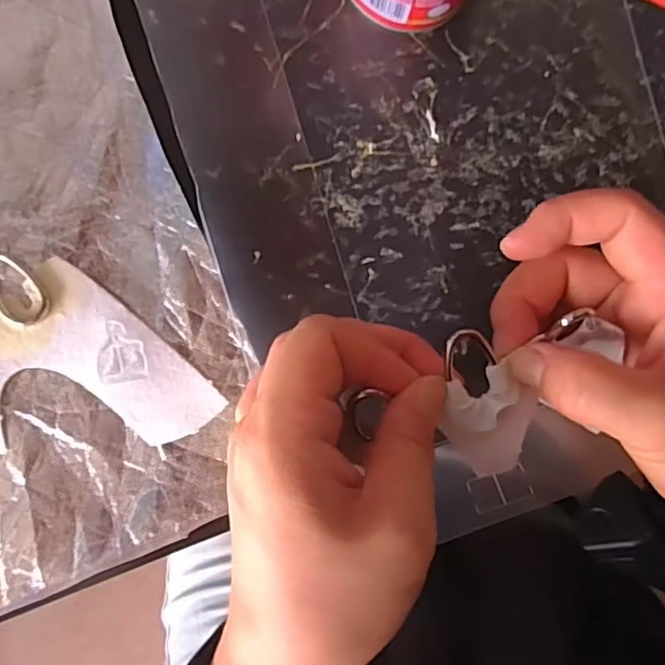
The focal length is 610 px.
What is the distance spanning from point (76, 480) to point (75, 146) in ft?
0.472

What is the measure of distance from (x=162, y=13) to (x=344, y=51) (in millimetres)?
79

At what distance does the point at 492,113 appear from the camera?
29.1 centimetres

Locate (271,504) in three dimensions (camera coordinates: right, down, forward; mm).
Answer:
(-16, 47, 163)

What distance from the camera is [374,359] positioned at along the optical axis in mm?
188

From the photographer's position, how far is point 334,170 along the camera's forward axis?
0.285 meters

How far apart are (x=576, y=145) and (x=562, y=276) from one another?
0.119 metres

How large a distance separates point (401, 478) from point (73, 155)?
20.5 cm

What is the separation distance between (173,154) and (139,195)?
0.079 ft

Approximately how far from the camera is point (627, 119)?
290 millimetres

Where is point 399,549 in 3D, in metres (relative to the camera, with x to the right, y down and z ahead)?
(0.019, 0.060, 0.162)

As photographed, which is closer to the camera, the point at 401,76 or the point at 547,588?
the point at 401,76

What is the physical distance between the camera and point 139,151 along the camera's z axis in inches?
10.94

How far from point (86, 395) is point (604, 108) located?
0.907ft

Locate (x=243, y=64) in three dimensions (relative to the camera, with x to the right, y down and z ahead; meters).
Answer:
(-0.038, -0.118, 0.281)

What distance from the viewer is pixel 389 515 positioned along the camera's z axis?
0.544ft

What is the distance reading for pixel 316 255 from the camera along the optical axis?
28.0 cm

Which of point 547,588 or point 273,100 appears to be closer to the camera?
point 273,100

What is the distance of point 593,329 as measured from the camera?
19.8cm

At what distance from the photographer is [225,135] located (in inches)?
10.79

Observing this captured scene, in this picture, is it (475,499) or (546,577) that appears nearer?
(475,499)
